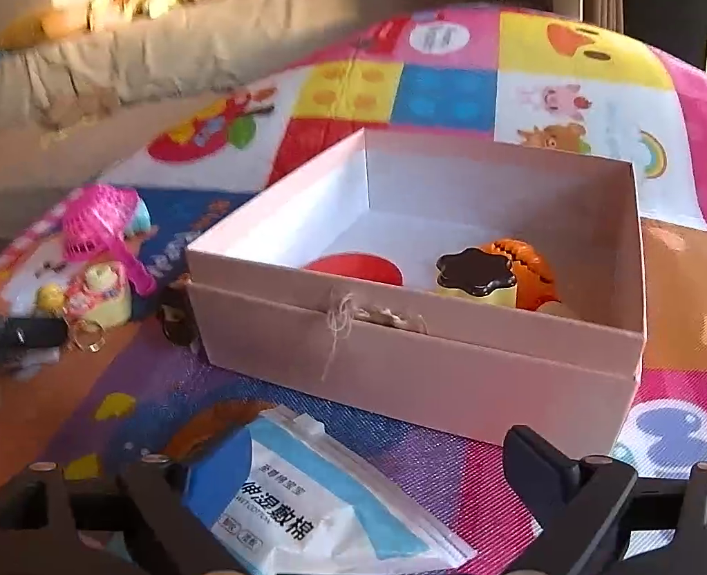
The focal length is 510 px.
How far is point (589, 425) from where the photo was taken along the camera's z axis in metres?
0.17

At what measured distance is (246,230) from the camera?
26.3cm

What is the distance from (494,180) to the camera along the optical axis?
34.1cm

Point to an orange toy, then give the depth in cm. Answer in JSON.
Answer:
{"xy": [528, 265], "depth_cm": 27.3}

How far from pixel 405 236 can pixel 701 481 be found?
30.1 cm

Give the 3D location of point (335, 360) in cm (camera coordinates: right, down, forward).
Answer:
(-0.8, 3.0, 21.4)

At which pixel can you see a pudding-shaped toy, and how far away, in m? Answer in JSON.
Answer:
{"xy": [473, 275], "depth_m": 0.235}

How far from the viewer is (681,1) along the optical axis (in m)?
0.81

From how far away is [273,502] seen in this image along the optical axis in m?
0.14

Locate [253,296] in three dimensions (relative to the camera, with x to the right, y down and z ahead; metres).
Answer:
(-0.043, 0.004, 0.219)

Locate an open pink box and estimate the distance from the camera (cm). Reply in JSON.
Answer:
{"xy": [438, 355], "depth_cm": 18.8}

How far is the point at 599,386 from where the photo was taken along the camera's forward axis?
164 mm

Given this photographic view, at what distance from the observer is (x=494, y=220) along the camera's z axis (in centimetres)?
35.6

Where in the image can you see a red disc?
[355, 268]

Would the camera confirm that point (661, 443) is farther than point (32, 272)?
No

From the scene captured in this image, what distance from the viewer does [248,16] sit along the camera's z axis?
1.24 metres

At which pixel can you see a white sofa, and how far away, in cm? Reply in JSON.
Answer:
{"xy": [127, 71], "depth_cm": 142.7}

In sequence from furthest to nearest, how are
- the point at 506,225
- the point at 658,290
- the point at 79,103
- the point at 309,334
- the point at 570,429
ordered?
the point at 79,103 > the point at 506,225 > the point at 658,290 > the point at 309,334 > the point at 570,429

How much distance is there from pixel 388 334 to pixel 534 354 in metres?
0.06

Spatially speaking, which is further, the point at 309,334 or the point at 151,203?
the point at 151,203

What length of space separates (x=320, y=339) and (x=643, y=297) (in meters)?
0.13

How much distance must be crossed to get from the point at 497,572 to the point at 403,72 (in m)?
0.48
